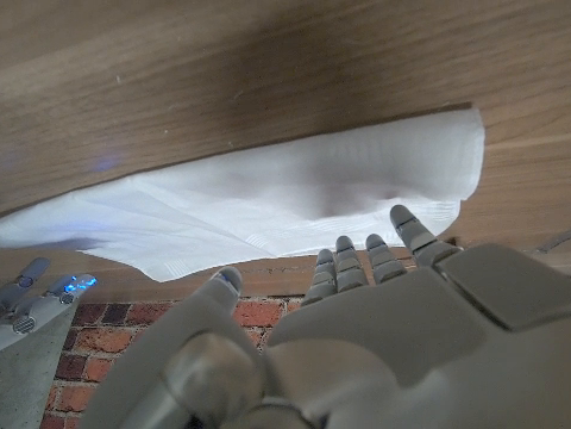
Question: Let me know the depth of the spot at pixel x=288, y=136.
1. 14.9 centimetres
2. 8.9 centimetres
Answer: 1

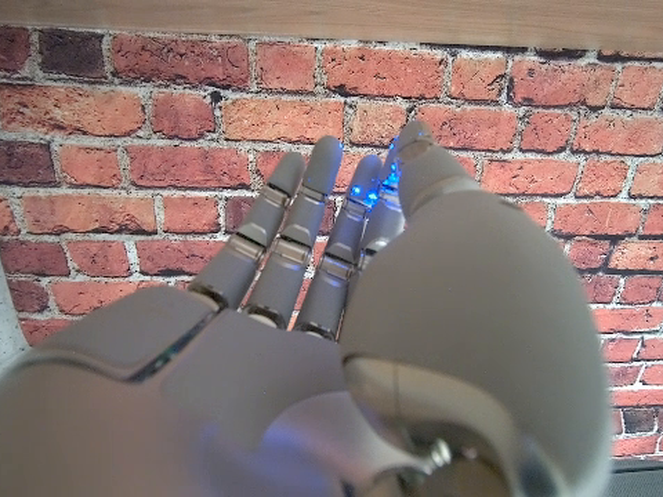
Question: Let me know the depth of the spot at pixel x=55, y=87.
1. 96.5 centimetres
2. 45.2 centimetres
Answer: 2

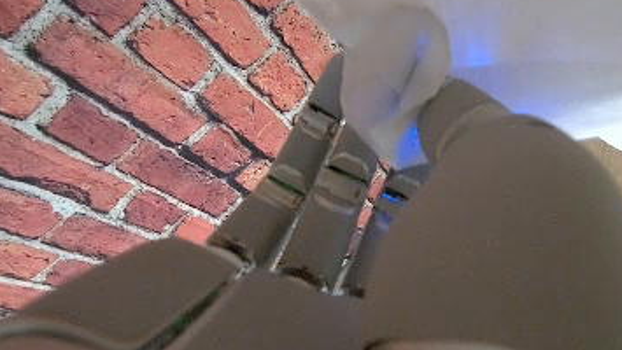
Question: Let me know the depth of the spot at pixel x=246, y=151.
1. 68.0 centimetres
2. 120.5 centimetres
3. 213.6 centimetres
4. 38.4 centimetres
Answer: 1

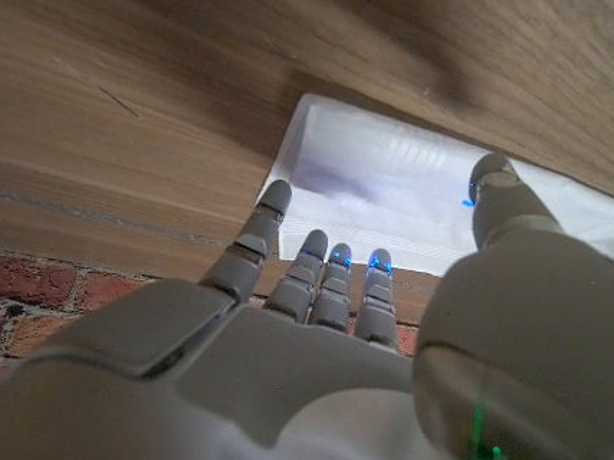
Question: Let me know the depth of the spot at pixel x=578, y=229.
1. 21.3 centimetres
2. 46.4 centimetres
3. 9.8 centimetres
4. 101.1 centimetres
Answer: 1

